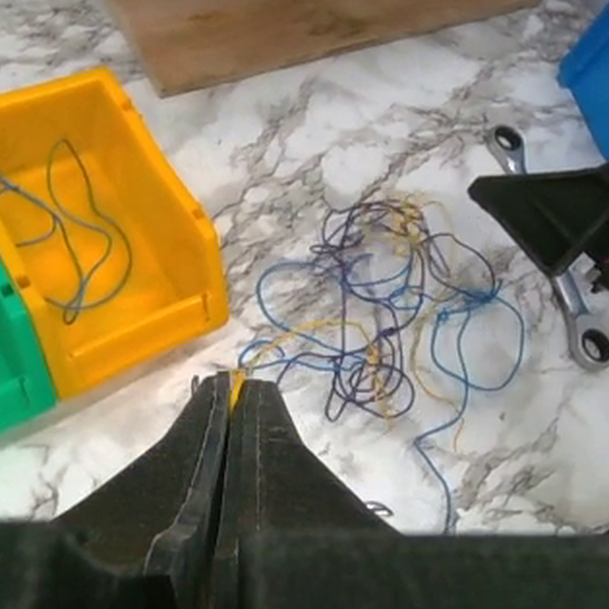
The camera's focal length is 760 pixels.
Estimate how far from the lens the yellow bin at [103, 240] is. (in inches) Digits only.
20.5
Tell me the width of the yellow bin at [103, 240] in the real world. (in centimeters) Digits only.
11.6
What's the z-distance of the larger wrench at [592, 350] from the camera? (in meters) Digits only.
0.598
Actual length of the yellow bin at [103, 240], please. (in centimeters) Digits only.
18.1
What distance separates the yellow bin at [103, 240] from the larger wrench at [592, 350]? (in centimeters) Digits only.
38.6
